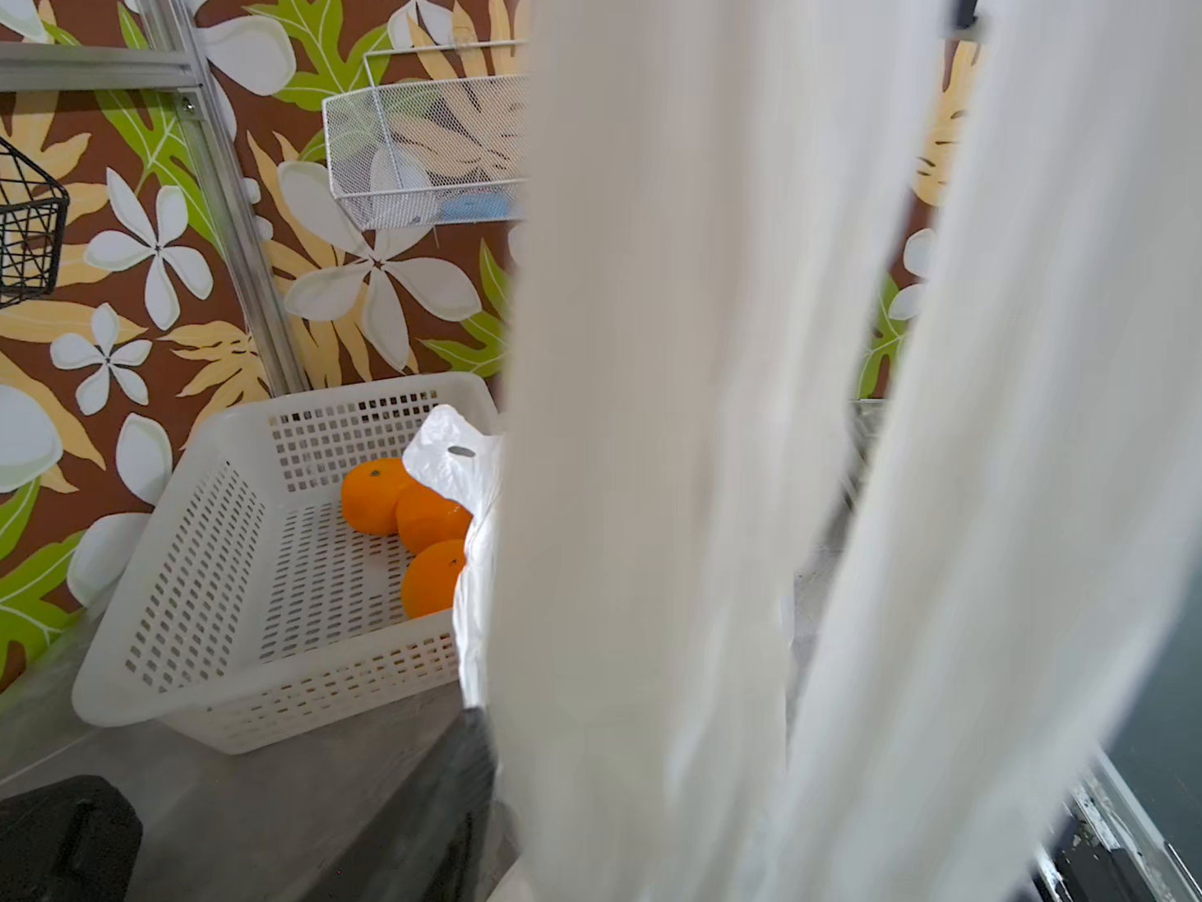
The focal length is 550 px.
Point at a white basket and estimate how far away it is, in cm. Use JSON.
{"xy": [214, 622], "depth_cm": 42.3}
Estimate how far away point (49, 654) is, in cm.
45.0
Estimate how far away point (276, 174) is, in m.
0.66
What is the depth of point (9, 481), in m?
0.44
